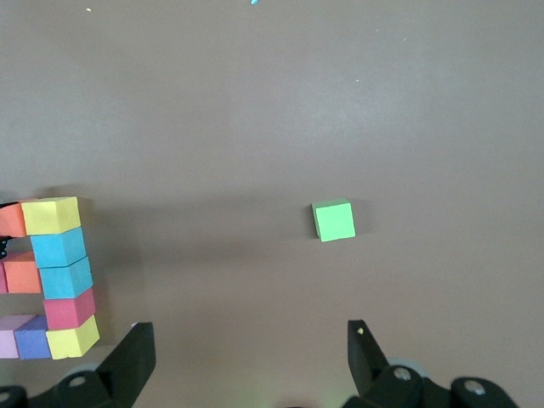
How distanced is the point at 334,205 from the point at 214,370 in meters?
0.430

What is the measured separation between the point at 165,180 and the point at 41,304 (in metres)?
0.381

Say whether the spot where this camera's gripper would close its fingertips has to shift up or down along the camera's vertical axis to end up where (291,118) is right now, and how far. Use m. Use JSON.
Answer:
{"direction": "up", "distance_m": 0.214}

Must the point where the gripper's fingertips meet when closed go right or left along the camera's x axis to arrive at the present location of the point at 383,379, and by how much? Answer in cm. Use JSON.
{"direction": "right", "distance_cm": 4.6}

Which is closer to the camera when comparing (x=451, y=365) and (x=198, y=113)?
(x=198, y=113)

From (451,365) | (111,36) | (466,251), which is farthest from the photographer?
(451,365)

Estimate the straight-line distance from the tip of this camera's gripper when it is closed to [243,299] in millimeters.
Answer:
505

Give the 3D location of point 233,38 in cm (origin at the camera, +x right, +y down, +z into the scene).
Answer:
(-7.0, -28.7, 56.4)

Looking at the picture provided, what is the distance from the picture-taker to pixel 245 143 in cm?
59.5

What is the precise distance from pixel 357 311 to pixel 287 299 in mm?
139

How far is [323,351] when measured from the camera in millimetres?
662

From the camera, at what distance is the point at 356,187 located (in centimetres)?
60.0

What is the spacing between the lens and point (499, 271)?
615mm

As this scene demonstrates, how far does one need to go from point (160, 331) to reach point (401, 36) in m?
0.717

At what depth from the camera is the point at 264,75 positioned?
22.52 inches

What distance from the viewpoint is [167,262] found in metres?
0.643

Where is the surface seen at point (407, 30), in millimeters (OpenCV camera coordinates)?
(225, -295, 549)

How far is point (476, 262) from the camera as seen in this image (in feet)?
2.016

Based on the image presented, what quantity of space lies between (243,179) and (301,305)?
0.888 ft

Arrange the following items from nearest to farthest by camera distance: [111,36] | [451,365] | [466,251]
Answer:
[111,36]
[466,251]
[451,365]

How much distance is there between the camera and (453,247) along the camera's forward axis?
2.007ft

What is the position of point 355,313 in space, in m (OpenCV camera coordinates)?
(0.160, 0.212, 0.644)

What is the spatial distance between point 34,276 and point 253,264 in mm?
406

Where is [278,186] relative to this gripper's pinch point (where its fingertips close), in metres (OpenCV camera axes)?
(0.019, -0.094, 0.443)

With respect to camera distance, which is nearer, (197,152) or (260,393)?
(197,152)

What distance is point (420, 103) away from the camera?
0.568m

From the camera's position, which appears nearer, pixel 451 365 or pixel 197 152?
pixel 197 152
